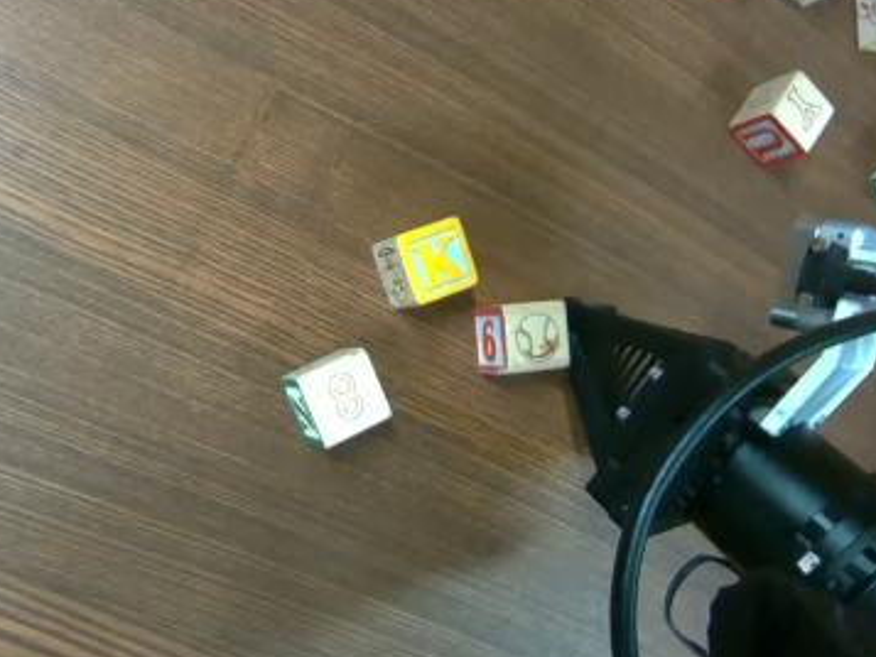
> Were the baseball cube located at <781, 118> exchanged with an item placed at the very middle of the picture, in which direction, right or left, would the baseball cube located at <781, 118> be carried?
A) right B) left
B
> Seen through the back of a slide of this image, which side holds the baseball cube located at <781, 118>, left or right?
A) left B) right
A
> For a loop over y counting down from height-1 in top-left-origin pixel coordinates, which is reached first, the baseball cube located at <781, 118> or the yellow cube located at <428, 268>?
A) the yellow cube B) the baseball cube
A
